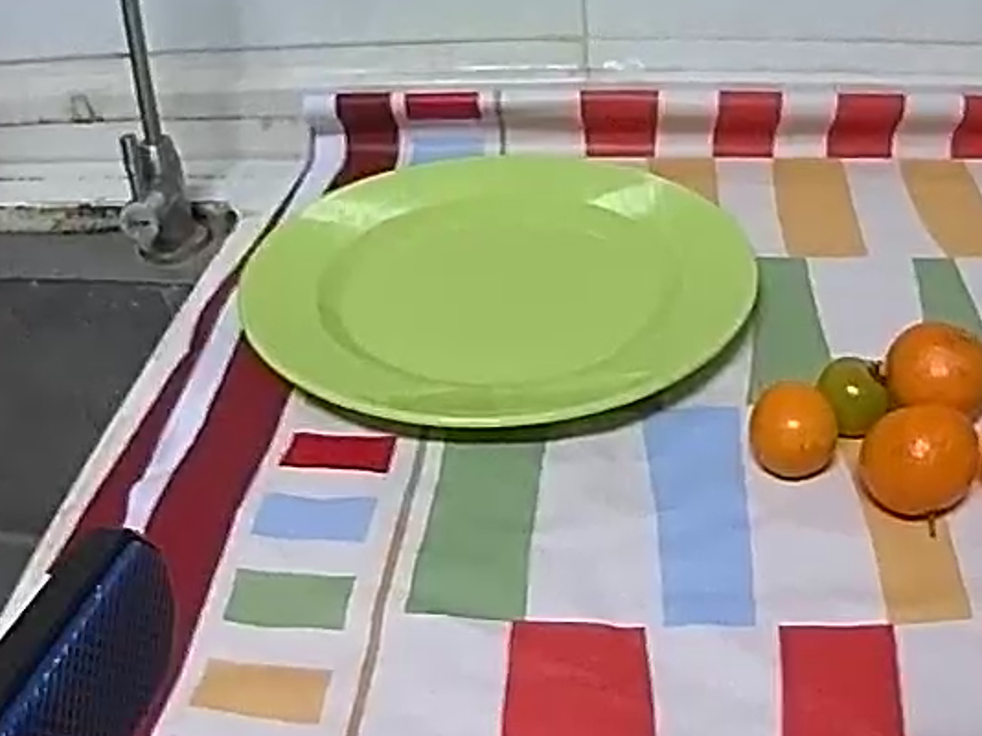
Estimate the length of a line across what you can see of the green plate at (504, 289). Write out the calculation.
Real size ~ 21.7 cm
Edges: (239, 304), (757, 280)
Size in pixels = sqrt((757 - 239)**2 + (304 - 280)**2) = 519 px
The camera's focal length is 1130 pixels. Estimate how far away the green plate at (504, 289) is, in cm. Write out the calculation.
Depth = focal length * real size / size in pixels = 1130 * 21.7 / 519 = 47.2 cm
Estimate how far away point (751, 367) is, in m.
0.445
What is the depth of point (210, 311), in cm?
47.8
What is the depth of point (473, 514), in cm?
36.7
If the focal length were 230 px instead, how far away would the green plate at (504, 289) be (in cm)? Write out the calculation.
Depth = focal length * real size / size in pixels = 230 * 21.7 / 519 = 9.6 cm
